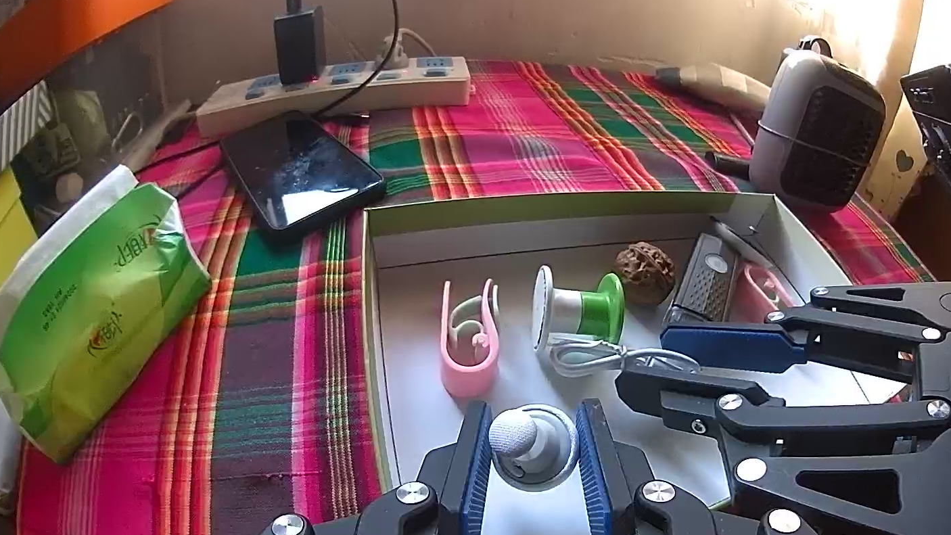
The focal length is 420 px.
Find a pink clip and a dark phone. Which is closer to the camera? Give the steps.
Pink clip: at (467, 330), depth ≈ 15.7 cm
Dark phone: at (302, 180), depth ≈ 21.5 cm
Compare the depths: 15.7 < 21.5
Closer: pink clip
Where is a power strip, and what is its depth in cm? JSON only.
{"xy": [429, 80], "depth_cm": 30.3}
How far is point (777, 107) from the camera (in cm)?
24.7
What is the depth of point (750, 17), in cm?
46.2
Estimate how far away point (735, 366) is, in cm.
14.6
